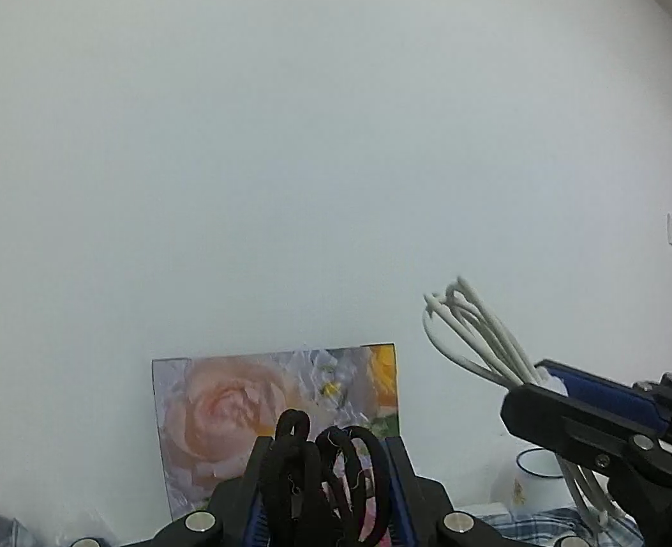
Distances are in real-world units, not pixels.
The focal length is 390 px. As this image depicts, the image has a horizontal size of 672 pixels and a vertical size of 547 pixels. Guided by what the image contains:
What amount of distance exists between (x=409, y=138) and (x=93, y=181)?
438 millimetres

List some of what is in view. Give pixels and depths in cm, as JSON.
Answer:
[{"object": "floral painting", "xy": [227, 420], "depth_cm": 42.1}, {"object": "white wall", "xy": [265, 170], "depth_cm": 49.0}, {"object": "blue plaid cloth", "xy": [538, 528], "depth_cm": 42.1}, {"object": "white enamel mug", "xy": [538, 484], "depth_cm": 46.6}]

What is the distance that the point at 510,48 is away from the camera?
642 mm

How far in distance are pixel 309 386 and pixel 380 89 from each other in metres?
0.438

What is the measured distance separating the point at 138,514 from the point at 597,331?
0.875m

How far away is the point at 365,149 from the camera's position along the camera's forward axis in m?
0.533

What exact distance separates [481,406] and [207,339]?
429mm

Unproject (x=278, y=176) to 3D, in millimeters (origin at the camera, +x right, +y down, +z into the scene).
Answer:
(-73, -126, 494)

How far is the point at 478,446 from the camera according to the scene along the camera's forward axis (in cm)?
56.9

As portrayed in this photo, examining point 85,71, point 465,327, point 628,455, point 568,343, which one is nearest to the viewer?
point 628,455

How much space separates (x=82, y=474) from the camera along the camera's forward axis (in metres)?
0.380

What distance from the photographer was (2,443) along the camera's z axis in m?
0.346

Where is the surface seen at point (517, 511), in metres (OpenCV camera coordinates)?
(0.286, 0.351, 0.475)

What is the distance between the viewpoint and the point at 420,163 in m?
0.558

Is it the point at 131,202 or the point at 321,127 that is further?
the point at 321,127

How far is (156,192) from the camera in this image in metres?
0.447

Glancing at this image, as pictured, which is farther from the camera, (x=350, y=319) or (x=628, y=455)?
(x=350, y=319)

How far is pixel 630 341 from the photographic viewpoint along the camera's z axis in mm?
719
